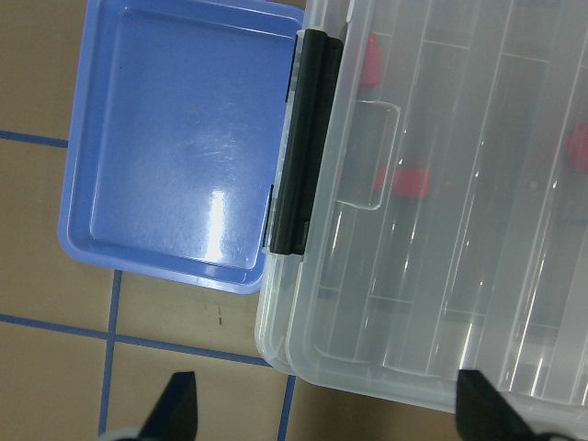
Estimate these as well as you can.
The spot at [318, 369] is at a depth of thirty-six centimetres.
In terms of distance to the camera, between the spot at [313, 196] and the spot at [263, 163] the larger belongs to the spot at [263, 163].
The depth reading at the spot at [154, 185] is fifty-two centimetres.
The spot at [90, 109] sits fifty centimetres from the camera.
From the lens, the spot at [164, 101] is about fifty-one centimetres away.
